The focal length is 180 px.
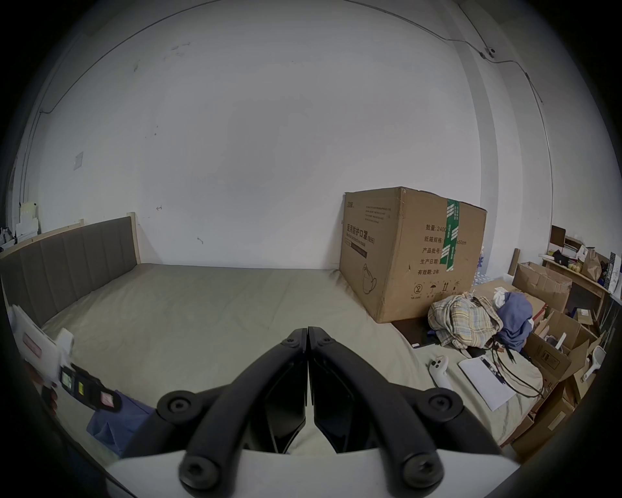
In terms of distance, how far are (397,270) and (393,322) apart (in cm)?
22.5

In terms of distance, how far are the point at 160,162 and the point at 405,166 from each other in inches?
68.44

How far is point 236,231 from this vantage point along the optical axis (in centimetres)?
112.3

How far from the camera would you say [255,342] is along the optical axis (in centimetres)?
52.1

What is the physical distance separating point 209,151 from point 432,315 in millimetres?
1476

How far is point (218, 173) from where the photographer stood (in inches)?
39.87

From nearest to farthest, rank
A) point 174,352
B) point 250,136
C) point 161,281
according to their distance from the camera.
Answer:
point 174,352
point 161,281
point 250,136

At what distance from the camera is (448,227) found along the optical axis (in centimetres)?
60.1

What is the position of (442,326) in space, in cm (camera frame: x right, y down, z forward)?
(47.5, 27.9, 52.4)

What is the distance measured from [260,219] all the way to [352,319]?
2.610 ft

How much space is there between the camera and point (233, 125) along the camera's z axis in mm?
942

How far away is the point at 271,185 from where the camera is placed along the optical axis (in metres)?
1.081

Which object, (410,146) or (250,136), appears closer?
(250,136)

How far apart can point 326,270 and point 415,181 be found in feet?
3.061

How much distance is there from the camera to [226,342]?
1.632ft

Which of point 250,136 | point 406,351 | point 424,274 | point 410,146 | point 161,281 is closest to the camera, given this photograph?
point 406,351

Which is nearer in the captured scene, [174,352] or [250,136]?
[174,352]

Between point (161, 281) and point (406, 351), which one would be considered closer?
point (406, 351)

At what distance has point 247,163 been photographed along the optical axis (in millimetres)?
1024

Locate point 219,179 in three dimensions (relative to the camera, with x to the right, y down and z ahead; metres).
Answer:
(-0.574, -0.442, 1.023)

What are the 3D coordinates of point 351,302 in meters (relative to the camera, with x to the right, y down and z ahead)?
(0.187, 0.242, 0.821)

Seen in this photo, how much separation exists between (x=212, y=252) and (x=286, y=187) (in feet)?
2.106

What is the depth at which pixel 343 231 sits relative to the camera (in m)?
1.166
